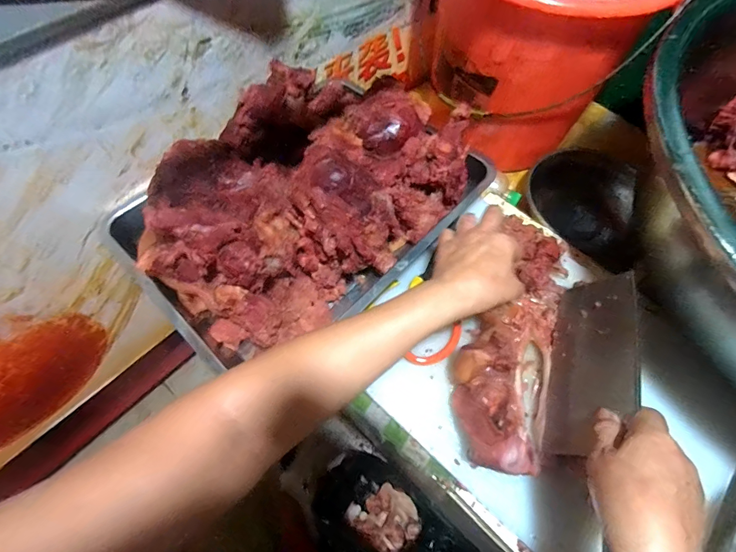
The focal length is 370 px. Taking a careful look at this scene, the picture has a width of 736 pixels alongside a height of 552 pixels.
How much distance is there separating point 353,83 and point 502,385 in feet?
2.01

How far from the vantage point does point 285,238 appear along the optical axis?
0.44 m

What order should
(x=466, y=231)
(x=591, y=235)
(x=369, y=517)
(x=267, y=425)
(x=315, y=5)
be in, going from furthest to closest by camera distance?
(x=369, y=517) → (x=591, y=235) → (x=315, y=5) → (x=466, y=231) → (x=267, y=425)

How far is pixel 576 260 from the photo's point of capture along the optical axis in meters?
0.52

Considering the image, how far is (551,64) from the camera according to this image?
0.52m

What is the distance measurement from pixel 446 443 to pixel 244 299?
270mm

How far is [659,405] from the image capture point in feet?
1.53

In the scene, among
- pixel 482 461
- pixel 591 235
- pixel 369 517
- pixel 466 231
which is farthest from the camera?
pixel 369 517

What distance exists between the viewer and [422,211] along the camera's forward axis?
49.1 cm

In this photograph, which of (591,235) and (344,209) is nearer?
(344,209)

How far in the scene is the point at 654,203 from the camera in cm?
42.2

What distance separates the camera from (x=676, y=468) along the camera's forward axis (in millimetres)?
255

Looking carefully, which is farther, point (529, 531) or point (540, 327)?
point (540, 327)

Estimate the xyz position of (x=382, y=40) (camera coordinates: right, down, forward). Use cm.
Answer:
(3.0, -44.7, 70.1)

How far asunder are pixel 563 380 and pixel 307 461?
2.689 feet

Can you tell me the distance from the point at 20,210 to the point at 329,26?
49.0cm

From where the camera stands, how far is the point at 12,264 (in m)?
0.45

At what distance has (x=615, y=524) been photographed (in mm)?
238

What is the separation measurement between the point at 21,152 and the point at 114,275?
22.0 centimetres

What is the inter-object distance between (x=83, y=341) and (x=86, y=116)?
0.39m

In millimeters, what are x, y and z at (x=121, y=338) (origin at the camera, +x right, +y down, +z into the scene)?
(-441, 112, 670)

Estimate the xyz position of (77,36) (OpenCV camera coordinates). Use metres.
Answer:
(-0.283, -0.234, 0.369)

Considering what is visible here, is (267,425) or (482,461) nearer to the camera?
(267,425)
